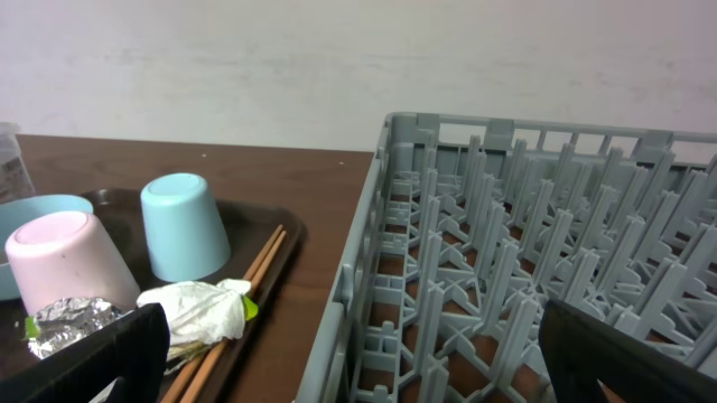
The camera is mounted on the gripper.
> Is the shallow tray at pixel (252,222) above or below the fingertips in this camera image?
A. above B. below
A
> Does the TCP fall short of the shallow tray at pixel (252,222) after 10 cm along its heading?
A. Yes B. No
A
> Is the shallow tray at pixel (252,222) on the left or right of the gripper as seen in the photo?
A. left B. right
A
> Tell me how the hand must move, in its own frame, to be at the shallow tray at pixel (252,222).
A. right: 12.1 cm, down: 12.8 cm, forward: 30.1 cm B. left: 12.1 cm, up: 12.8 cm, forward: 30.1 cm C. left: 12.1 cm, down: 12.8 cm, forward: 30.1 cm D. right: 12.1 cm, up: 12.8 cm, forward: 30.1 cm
C
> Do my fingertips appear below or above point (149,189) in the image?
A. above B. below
B
